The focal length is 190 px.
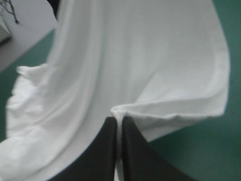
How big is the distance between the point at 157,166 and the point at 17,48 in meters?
1.960

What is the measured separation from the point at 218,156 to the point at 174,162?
8.2 cm

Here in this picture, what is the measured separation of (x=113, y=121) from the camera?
10.7cm

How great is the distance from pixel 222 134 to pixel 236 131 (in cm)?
2.6

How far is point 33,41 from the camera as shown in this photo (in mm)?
1752

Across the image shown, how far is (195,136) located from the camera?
377 mm

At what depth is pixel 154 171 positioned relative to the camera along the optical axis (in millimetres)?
64

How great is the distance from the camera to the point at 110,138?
89 mm

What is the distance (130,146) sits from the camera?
8.2 centimetres

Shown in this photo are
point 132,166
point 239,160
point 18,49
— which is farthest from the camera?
point 18,49

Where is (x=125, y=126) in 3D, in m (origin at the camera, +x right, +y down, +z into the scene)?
(0.003, 0.024, 0.101)

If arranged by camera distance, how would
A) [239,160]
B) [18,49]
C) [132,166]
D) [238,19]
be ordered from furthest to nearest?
1. [18,49]
2. [238,19]
3. [239,160]
4. [132,166]

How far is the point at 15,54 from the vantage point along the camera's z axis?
171.7cm

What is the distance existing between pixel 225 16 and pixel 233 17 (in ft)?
0.055

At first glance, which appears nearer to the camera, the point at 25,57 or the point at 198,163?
the point at 198,163

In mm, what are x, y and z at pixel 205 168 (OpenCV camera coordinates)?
(163, 164, 353)

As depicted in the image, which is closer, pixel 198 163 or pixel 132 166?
pixel 132 166

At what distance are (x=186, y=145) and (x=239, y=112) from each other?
0.128 meters

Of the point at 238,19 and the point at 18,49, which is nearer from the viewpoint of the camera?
the point at 238,19

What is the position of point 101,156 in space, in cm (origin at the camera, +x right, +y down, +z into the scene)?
(-0.7, 3.0, 7.4)

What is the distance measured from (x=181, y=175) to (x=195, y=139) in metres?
0.351

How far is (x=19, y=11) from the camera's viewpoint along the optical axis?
198.5cm

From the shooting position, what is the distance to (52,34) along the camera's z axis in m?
0.621
